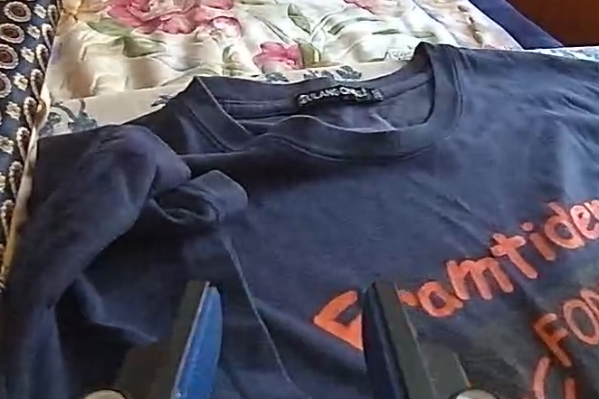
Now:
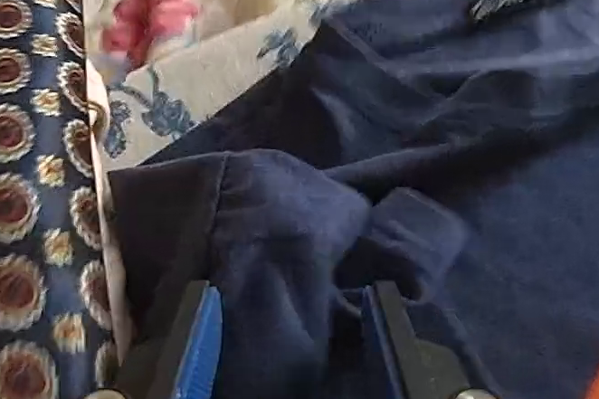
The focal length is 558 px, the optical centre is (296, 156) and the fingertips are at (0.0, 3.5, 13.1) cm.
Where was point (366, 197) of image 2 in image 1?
[190, 169]
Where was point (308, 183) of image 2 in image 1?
[154, 141]
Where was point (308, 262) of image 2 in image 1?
[139, 167]
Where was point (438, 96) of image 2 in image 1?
[255, 135]
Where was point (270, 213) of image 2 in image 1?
[126, 143]
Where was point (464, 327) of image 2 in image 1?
[236, 255]
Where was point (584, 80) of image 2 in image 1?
[357, 137]
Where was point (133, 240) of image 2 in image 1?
[42, 171]
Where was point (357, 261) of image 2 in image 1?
[176, 193]
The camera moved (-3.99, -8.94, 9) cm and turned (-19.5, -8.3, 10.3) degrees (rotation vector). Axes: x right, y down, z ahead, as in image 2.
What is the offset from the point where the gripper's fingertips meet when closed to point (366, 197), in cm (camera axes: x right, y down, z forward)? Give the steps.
Same point in image 1: (190, 169)
Lens distortion: small
Without the rotation = (190, 169) rotated by (19.5, 8.3, -10.3) degrees = (256, -12)
Disparity in y = -12 − 197 = -209 px
Pixels from centre = -12 − 156 = -168 px
Depth = (focal length × move down − pixels from centre × move ahead) ÷ disparity = (558 × (-8.94) − (-168) × 9) ÷ (-209) = (-4988.52 − (-1512)) ÷ (-209) = -3476.52 ÷ (-209) = 16.6 cm
Right of the camera = (x − centre x) × depth ÷ focal length = (366 − 296) × 16.6 ÷ 558 = 2.1 cm
Down from the camera = (y − centre y) × depth ÷ focal length = (197 − 156) × 16.6 ÷ 558 = 1.2 cm
From the fingertips = (right, down, depth) − fingertips = (2.1, 1.2, 16.6) − (0.0, 3.5, 13.1) = (2.1, -2.3, 3.5) cm
Is that point where the fingertips would close? no
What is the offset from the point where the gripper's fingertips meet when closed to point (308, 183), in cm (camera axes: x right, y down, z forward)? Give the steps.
Same point in image 1: (154, 141)
Lens distortion: small
Without the rotation = (154, 141) rotated by (19.5, 8.3, -10.3) degrees = (214, -34)
Disparity in y = -34 − 183 = -217 px
Pixels from centre = -34 − 156 = -190 px
Depth = (focal length × move down − pixels from centre × move ahead) ÷ disparity = (558 × (-8.94) − (-190) × 9) ÷ (-217) = (-4988.52 − (-1710)) ÷ (-217) = -3278.52 ÷ (-217) = 15.1 cm
Right of the camera = (x − centre x) × depth ÷ focal length = (308 − 296) × 15.1 ÷ 558 = 0.3 cm
Down from the camera = (y − centre y) × depth ÷ focal length = (183 − 156) × 15.1 ÷ 558 = 0.7 cm
From the fingertips = (right, down, depth) − fingertips = (0.3, 0.7, 15.1) − (0.0, 3.5, 13.1) = (0.3, -2.8, 2.0) cm
Is that point where the fingertips would close? no
